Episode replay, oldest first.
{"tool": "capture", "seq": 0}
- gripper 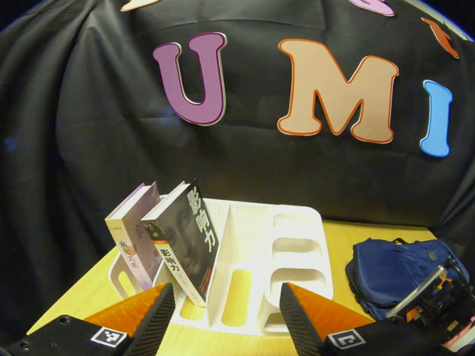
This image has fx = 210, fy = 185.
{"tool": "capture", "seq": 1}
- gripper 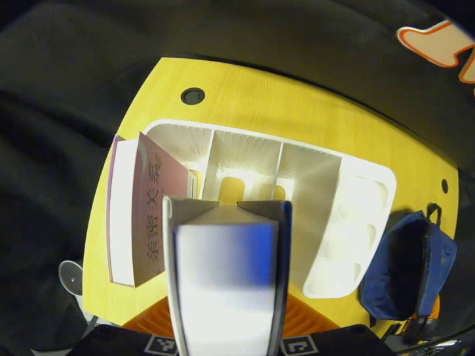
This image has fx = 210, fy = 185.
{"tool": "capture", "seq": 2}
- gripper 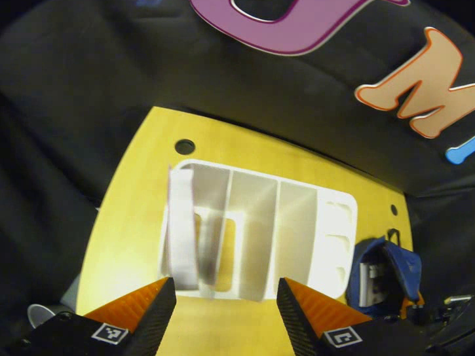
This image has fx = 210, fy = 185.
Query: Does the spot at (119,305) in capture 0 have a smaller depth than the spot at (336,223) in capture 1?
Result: Yes.
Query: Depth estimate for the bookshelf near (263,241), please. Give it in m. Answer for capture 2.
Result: 0.344 m.
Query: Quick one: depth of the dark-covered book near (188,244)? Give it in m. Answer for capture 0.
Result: 0.300 m.
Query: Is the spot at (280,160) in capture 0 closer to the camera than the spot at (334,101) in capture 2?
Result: No.
